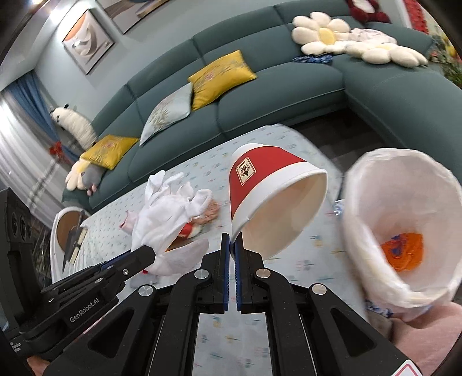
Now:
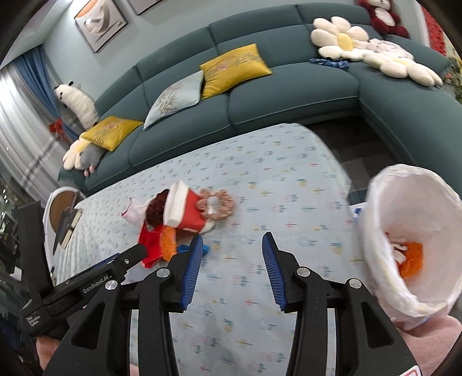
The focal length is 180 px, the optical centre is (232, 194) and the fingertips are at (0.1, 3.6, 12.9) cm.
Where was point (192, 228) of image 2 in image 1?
[180, 233]
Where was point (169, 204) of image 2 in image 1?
[158, 213]
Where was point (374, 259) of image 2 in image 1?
[355, 249]
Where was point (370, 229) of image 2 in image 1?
[349, 219]
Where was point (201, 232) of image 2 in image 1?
[189, 236]
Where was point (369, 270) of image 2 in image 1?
[351, 261]
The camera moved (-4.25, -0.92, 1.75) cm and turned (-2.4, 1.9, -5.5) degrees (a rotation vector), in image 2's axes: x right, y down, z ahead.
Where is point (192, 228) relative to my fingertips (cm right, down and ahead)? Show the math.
Match in image 1: (180, 233)
Lens distortion: too large to triangulate
Depth by eye ≈ 29.7 cm
Right of the camera = (x - centre x) * depth / focal length = (192 - 232) * 29.7 / 180 = -6.6 cm
Down from the camera = (y - centre y) * depth / focal length = (228 - 194) * 29.7 / 180 = 5.6 cm
From the fingertips = (right, down, depth) - fingertips = (-6.6, 5.6, 29.7) - (0.1, 3.6, 12.9) = (-6.7, 2.0, 16.8) cm
Is that point where the fingertips would close? no
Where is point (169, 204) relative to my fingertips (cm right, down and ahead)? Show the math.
Match in image 1: (158, 213)
Lens distortion: too large to triangulate
Depth by eye ≈ 29.0 cm
Right of the camera ≈ -10.6 cm
Down from the camera ≈ 1.6 cm
From the fingertips = (right, down, depth) - fingertips = (-10.6, 1.6, 29.0) - (0.1, 3.6, 12.9) = (-10.7, -2.0, 16.1) cm
Is that point where the fingertips would close? no
